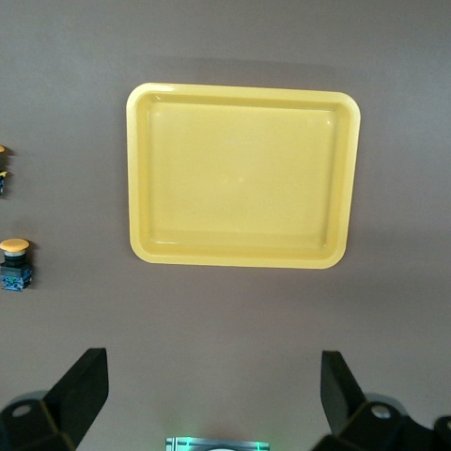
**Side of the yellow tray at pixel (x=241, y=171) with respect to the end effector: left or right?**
right

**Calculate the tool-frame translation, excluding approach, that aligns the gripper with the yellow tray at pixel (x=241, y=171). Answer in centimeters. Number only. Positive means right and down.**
[1.3, -9.8]

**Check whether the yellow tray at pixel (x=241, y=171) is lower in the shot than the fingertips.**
no

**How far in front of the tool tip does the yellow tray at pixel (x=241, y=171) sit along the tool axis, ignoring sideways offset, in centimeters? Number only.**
41.2

